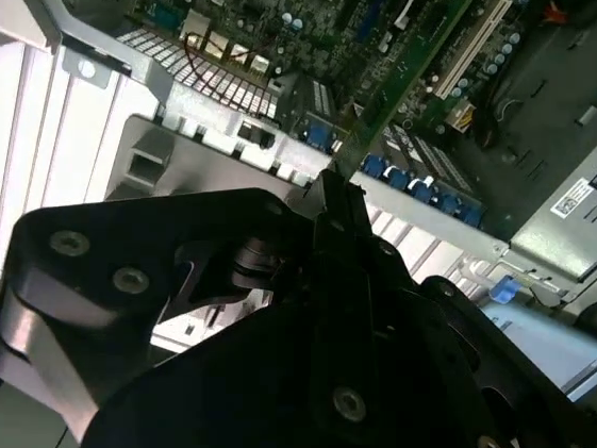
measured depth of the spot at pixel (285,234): 4.4 inches
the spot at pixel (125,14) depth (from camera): 12.0 inches
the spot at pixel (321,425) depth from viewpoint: 2.4 inches
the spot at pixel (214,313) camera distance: 19.3 inches
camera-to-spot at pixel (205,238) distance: 3.7 inches
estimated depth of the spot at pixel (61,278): 2.7 inches
